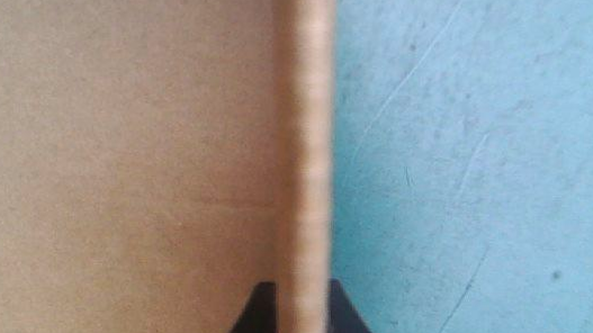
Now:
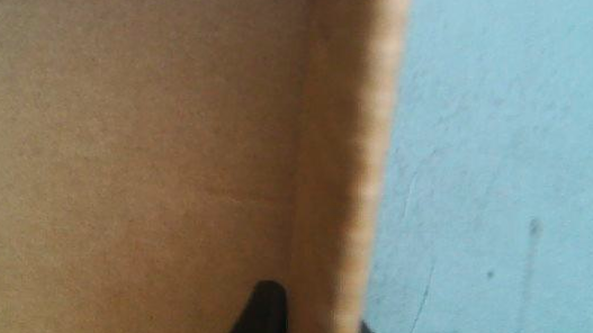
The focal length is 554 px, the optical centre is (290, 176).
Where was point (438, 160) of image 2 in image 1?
[520, 118]
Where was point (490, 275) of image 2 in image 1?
[555, 275]
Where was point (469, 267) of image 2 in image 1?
[532, 262]
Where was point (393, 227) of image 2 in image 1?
[442, 199]
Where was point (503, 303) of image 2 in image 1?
[565, 312]
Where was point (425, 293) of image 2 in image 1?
[468, 285]
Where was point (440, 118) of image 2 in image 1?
[536, 60]
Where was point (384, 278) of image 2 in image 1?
[418, 260]
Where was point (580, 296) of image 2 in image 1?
out of view
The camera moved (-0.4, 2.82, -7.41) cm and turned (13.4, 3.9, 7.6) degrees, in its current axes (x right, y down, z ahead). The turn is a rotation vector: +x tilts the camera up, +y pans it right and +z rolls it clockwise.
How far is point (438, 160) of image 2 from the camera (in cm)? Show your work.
Match in image 1: (520, 118)
Lens distortion: small
Corrected for the turn = (520, 118) rotated by (-13.4, -3.9, -7.6) degrees = (475, 221)
Shift in y = 221 - 160 = 61 px
Pixels from centre = 221 - 176 = 45 px
Depth = (focal length * move down - pixels from centre * move ahead) / shift = (554 * 2.82 - 45 * (-7.41)) / 61 = (1562.28 - (-333.45)) / 61 = 1895.73 / 61 = 31.1 cm
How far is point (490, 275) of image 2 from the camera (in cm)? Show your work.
Match in image 1: (555, 275)
Lens distortion: small
Corrected for the turn = (555, 275) rotated by (-13.4, -3.9, -7.6) degrees = (545, 375)
Shift in y = 375 - 275 = 100 px
Pixels from centre = 375 - 176 = 199 px
Depth = (focal length * move down - pixels from centre * move ahead) / shift = (554 * 2.82 - 199 * (-7.41)) / 100 = (1562.28 - (-1474.59)) / 100 = 3036.87 / 100 = 30.4 cm
